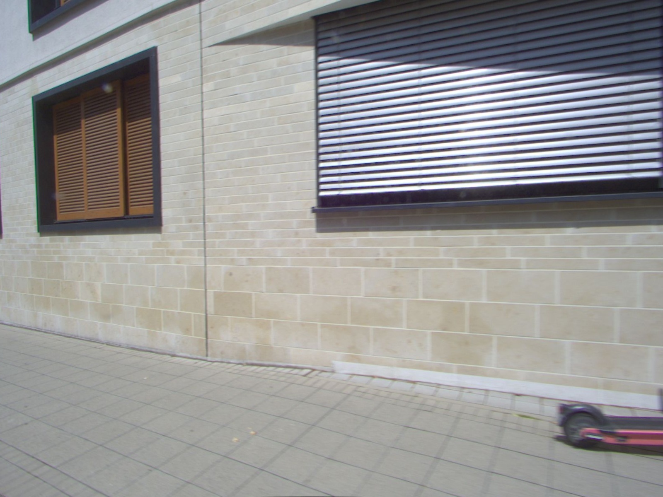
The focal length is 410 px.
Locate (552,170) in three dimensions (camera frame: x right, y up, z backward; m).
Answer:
(1.77, 0.60, -3.37)

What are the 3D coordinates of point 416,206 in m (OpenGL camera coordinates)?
(0.73, 0.35, -3.59)

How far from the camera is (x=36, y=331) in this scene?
6.24m

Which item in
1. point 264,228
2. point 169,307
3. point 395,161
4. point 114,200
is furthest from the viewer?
point 114,200

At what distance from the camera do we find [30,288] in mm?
6500

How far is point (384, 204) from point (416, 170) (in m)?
0.40

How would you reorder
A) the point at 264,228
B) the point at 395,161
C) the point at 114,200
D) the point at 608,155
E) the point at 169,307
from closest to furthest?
1. the point at 608,155
2. the point at 395,161
3. the point at 264,228
4. the point at 169,307
5. the point at 114,200

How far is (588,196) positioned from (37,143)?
24.2 ft

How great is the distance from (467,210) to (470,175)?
0.93 ft

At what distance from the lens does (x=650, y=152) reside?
3.15 meters

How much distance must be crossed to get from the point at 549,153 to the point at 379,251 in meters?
1.56

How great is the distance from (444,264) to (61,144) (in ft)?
20.4

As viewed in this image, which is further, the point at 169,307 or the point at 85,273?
the point at 85,273

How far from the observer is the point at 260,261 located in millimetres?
4243

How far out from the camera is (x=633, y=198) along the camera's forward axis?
10.3ft

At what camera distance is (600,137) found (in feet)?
10.6

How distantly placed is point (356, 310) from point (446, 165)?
4.94 ft

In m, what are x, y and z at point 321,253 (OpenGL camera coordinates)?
(-0.10, -0.05, -3.99)

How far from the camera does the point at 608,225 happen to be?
3.22m

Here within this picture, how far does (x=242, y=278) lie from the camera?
433 centimetres

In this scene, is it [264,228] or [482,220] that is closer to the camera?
[482,220]

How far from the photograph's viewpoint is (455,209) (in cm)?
359

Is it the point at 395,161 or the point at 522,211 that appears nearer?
the point at 522,211
